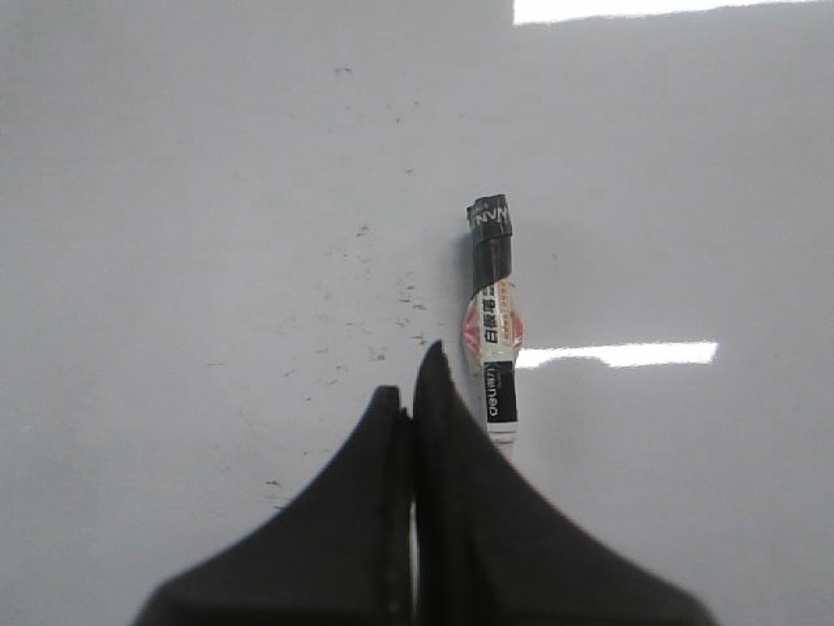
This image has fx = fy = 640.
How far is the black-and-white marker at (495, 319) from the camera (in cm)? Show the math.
Real span ≈ 2.7 cm
Edge pixels: (464, 319), (520, 319)
Apparent span = 520 − 464 = 56 px
Depth = focal length × real span ÷ apparent span = 640 × 2.7 ÷ 56 = 30.9 cm
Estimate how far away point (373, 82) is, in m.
0.351
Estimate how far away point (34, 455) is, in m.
0.328
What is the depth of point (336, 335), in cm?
33.0
